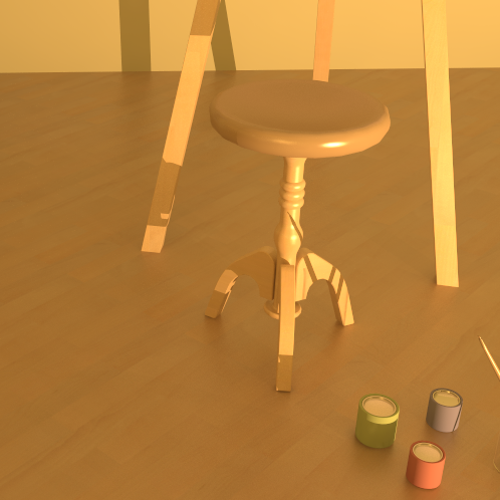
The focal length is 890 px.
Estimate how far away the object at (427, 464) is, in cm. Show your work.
Edge pixels: (425, 441), (425, 488)
Physical span ~ 8.4 cm
Apparent span = 488 - 441 = 47 px
Depth = focal length * physical span / apparent span = 890 * 8.4 / 47 = 159.1 cm
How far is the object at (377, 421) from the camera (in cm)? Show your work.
Edge pixels: (377, 394), (377, 448)
Physical span ~ 10.1 cm
Apparent span = 448 - 394 = 54 px
Depth = focal length * physical span / apparent span = 890 * 10.1 / 54 = 166.5 cm
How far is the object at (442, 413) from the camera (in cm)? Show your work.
Edge pixels: (448, 388), (440, 431)
Physical span ~ 8.3 cm
Apparent span = sqrt((448 - 440)**2 + (431 - 388)**2) = 44 px
Depth = focal length * physical span / apparent span = 890 * 8.3 / 44 = 167.9 cm
